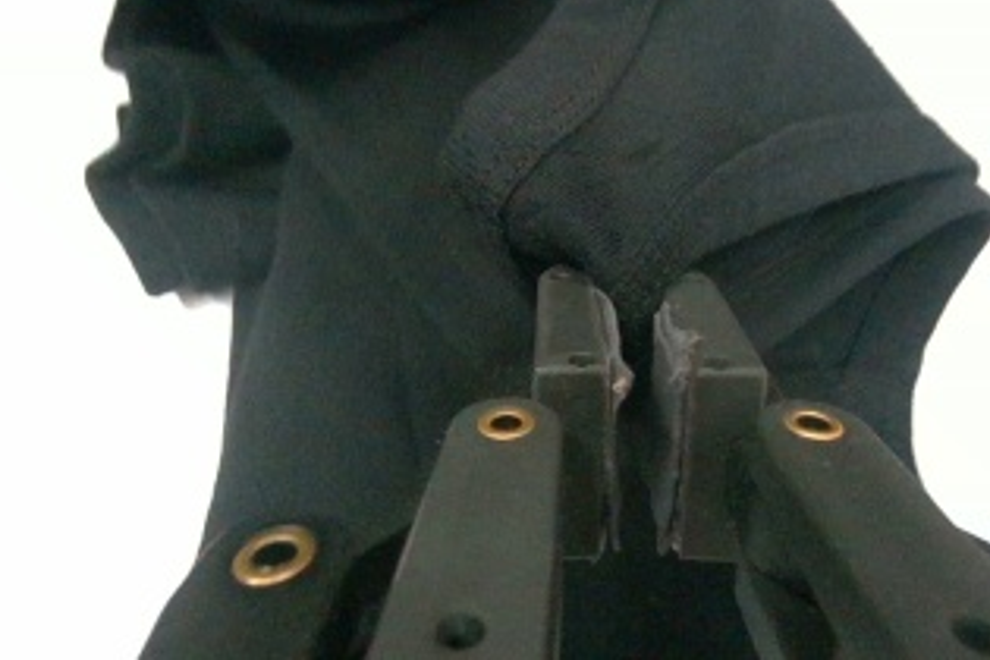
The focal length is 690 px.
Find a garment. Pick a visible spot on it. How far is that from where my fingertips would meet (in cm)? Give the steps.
Where the fingertips would meet: at (606, 322), depth: about 11.2 cm
Garment: at (620, 111), depth: about 11.0 cm
Ahead = object depth - fingertip depth = 11.0 - 11.2 = -0.2 cm
Right of the fingertips: about 0.2 cm
Down from the fingertips: about -3.4 cm
Straight-line distance = sqrt(ahead^2 + right^2 + down^2) = sqrt((-0.2)^2 + 0.2^2 + (-3.4)^2) = 3.4 cm
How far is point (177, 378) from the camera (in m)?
0.15
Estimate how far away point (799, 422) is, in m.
0.07
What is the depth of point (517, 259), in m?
0.12
